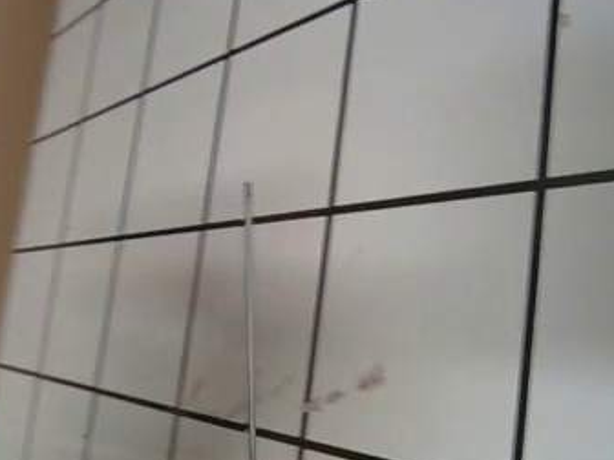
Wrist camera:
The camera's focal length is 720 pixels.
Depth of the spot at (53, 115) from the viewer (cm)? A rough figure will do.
61 cm
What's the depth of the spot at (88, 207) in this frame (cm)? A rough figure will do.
52 cm
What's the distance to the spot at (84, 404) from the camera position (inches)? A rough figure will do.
18 in
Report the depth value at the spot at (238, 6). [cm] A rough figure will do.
42 cm
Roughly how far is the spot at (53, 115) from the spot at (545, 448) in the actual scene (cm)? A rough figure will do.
52 cm
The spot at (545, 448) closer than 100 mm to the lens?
nope
